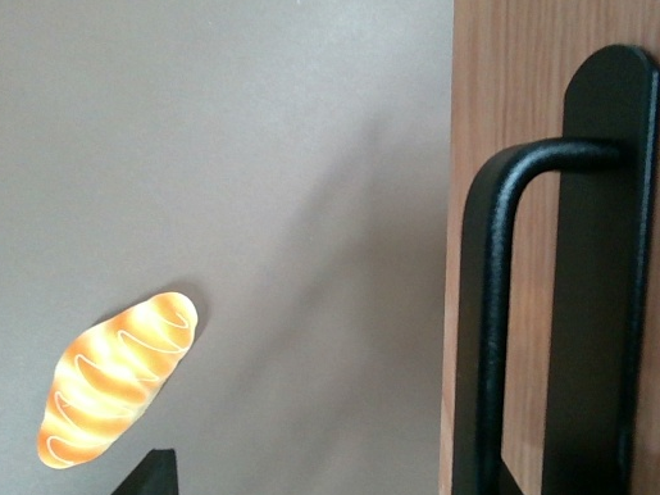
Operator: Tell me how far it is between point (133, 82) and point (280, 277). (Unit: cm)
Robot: 16.0 centimeters
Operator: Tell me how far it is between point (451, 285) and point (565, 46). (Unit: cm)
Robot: 8.8 centimeters
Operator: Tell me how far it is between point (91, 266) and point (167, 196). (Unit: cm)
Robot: 6.8 centimeters
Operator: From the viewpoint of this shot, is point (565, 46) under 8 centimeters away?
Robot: No
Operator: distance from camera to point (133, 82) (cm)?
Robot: 33.3 centimeters
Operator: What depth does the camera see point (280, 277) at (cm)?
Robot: 36.1 centimeters
